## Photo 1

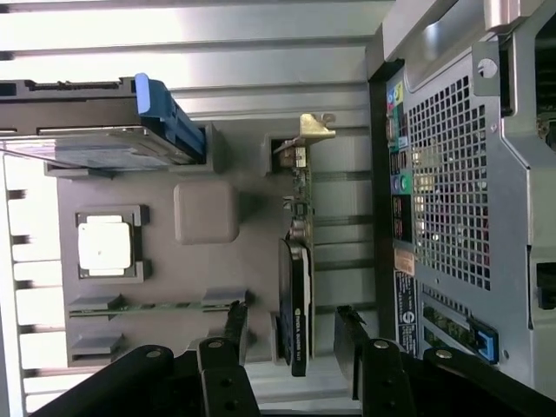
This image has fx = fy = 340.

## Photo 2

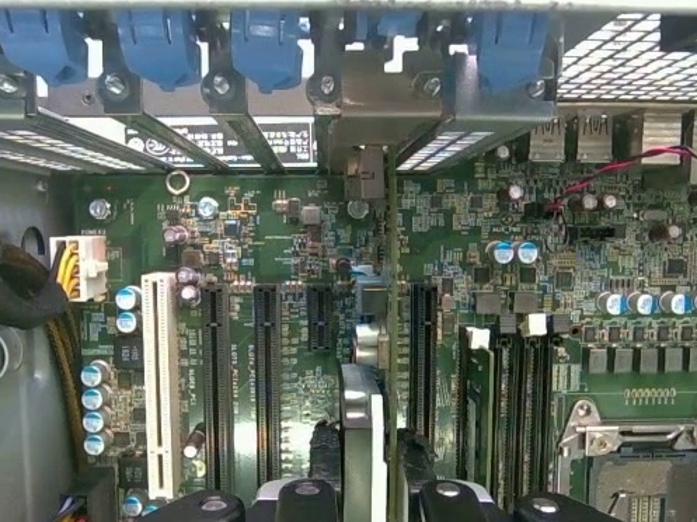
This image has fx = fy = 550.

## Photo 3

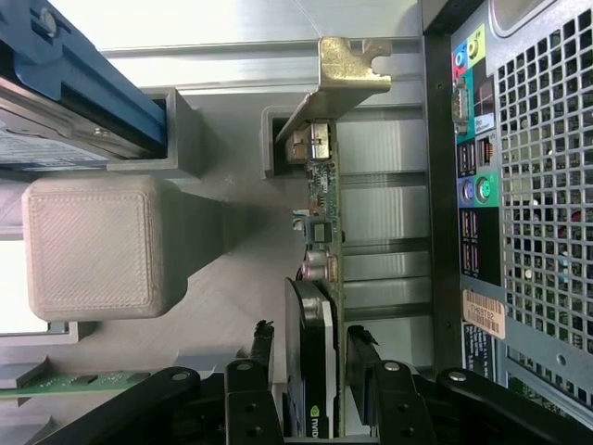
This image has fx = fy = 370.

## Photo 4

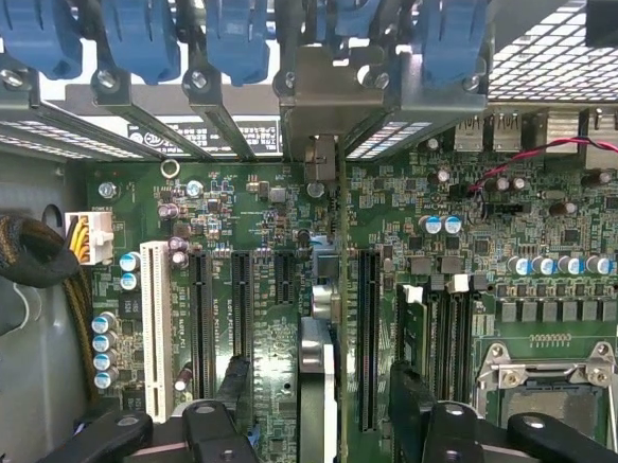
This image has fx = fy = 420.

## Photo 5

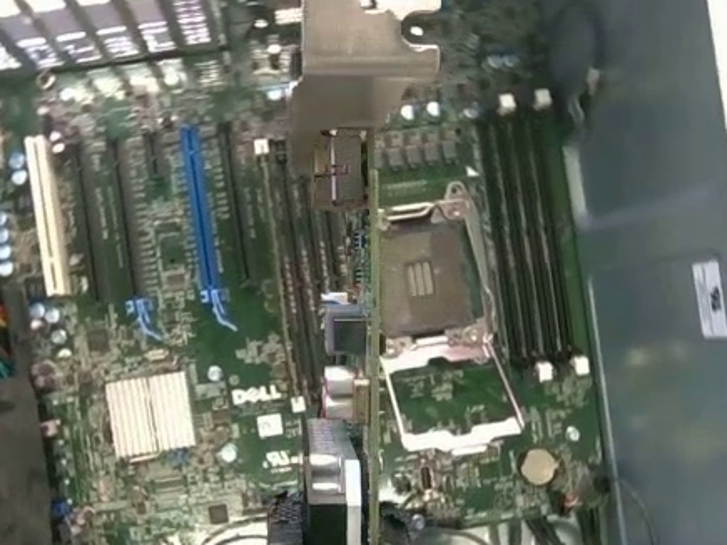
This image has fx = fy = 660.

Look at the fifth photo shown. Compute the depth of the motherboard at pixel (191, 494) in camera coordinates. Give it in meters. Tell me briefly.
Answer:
Looks like 0.351 m.
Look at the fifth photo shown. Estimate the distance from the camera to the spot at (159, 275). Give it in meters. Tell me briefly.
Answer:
0.358 m or so.
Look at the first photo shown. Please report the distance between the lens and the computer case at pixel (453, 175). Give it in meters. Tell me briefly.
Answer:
About 0.198 m from the camera.
